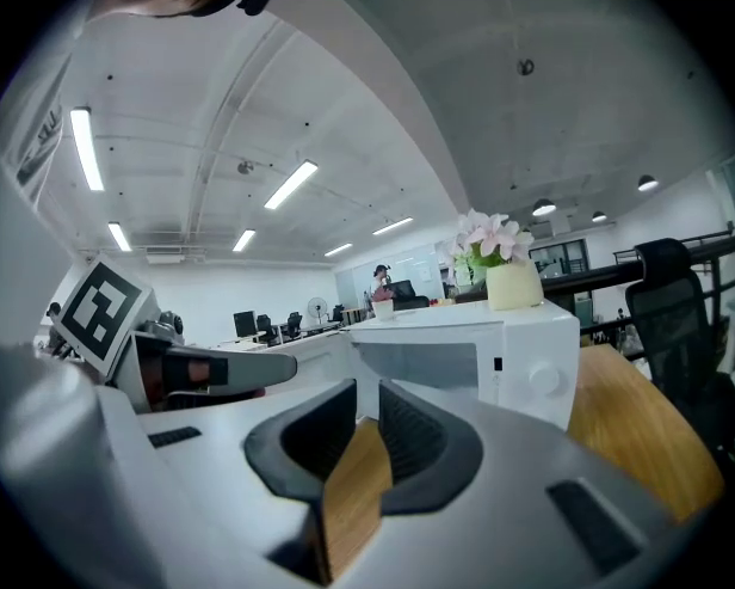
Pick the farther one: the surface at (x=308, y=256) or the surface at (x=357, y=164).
the surface at (x=308, y=256)
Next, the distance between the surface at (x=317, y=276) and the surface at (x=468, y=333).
5.81 meters
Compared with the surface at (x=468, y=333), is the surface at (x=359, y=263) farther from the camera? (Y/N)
Y
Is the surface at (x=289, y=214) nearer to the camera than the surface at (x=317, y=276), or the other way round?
the surface at (x=289, y=214)
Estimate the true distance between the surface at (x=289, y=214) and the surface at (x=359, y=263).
2.67 meters
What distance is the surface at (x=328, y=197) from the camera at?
3.20 meters
